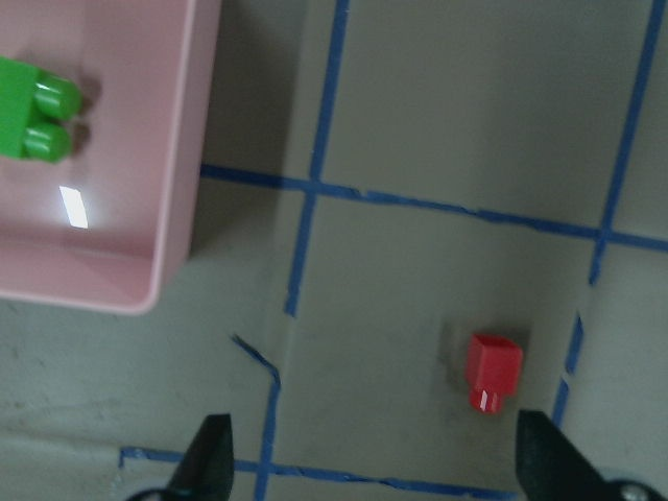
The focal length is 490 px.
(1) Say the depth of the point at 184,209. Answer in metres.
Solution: 0.324 metres
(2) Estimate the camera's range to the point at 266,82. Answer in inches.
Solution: 14.1 inches
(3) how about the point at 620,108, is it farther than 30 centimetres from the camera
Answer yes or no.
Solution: yes
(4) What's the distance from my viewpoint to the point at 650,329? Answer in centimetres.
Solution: 40.3 centimetres
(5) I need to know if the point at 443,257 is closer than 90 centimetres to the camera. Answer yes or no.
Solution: yes
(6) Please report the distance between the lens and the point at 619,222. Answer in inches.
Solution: 15.3 inches
